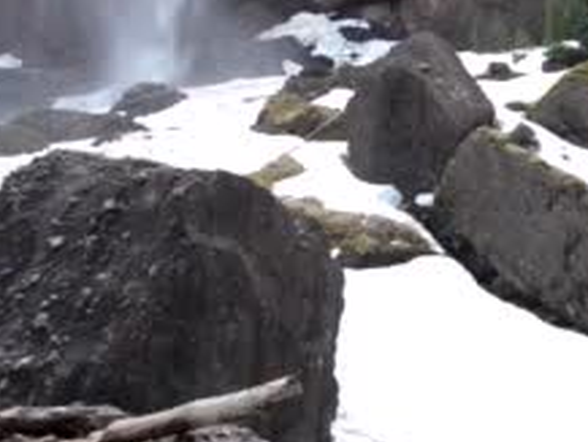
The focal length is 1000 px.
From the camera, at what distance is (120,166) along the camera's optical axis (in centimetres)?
1061

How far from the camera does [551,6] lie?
4192 centimetres

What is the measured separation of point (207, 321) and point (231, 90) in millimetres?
38767

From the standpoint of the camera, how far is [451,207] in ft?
66.8

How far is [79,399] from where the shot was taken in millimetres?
9067

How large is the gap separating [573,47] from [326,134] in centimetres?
1399

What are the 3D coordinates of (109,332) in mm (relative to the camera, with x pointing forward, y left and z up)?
(9372, 1594, -966)

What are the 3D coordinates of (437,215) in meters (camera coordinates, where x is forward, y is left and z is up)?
(20.59, -2.97, 0.10)

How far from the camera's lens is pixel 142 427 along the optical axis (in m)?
7.20

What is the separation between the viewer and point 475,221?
19.7m

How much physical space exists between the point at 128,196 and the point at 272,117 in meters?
20.9

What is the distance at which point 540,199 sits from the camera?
1861cm

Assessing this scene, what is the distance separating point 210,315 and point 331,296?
2.14 meters

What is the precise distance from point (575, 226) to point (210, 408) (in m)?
11.9

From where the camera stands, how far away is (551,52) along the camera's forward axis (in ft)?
120

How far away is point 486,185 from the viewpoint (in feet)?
64.6

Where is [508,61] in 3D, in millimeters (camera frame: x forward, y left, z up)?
(37256, -8153, 6095)

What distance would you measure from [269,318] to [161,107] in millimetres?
31999
